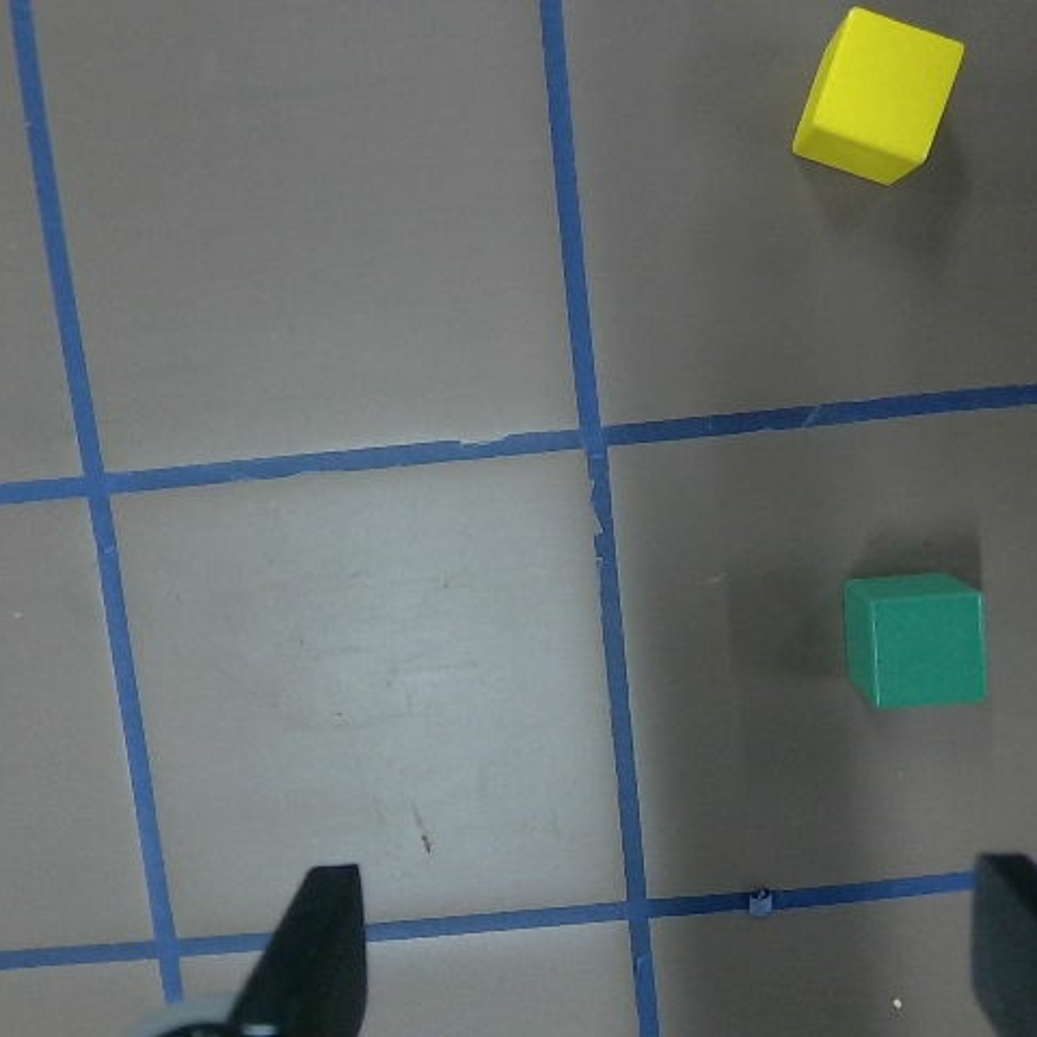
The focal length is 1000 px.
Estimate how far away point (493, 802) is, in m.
0.50
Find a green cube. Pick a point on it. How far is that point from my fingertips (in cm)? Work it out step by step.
Where the fingertips would meet: at (660, 881), depth ~ 16.0 cm
Green cube: at (917, 640), depth ~ 43.3 cm
Ahead = object depth - fingertip depth = 43.3 - 16.0 = 27.3 cm
Right of the fingertips ~ 13.2 cm
Down from the fingertips ~ -0.6 cm
Straight-line distance = sqrt(ahead**2 + right**2 + down**2) = sqrt(27.3**2 + 13.2**2 + (-0.6)**2) = 30.3 cm
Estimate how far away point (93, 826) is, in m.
0.50
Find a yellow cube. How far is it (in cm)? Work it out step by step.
Position in the image: (876, 96)
Opposite edges: (816, 77), (942, 120)
Size in pixels = sqrt((942 - 816)**2 + (120 - 77)**2) = 133 px
True size ~ 5.5 cm
Depth = focal length * true size / size in pixels = 1000 * 5.5 / 133 = 41.4 cm
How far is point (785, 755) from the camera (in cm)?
49.2
